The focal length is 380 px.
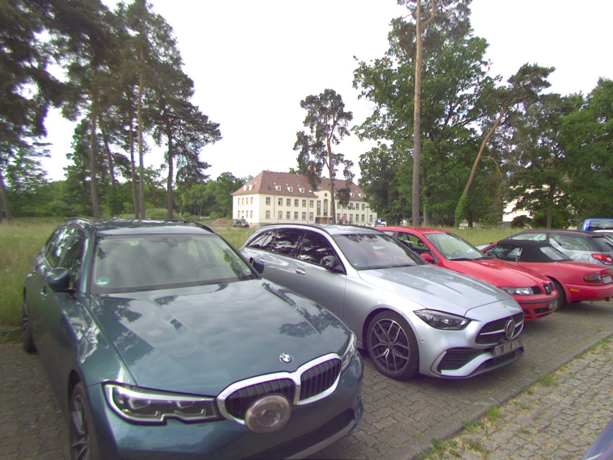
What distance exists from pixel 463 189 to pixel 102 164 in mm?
46441

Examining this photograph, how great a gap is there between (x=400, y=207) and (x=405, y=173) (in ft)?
84.4

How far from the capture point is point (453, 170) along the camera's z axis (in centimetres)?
4506

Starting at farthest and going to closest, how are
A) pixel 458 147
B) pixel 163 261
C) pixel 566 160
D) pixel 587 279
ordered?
pixel 566 160, pixel 458 147, pixel 587 279, pixel 163 261

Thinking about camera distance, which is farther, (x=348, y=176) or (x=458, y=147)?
(x=348, y=176)

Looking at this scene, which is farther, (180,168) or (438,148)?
(180,168)

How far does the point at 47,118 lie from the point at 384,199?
2772 inches

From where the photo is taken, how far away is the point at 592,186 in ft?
161

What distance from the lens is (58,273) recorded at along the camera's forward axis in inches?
137

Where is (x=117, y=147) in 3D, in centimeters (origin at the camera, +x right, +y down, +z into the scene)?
(-2438, -1028, 5038)

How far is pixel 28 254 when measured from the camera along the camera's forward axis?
5030mm

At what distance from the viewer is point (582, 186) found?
50.3 meters

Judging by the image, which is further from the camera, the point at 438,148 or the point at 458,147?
the point at 458,147

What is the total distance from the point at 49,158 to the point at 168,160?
14.4 meters

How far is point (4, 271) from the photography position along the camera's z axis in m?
5.13

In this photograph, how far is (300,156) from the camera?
187 ft

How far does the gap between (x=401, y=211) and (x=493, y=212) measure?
29.1 m

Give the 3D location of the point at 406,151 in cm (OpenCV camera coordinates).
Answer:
(1269, -961, 4751)

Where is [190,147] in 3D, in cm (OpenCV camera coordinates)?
(-1460, -1013, 4900)

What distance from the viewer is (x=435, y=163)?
49492 mm

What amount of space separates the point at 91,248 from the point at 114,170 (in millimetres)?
53550

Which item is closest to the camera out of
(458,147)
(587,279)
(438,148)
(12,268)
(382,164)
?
(12,268)

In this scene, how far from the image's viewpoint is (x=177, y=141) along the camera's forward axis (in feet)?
159
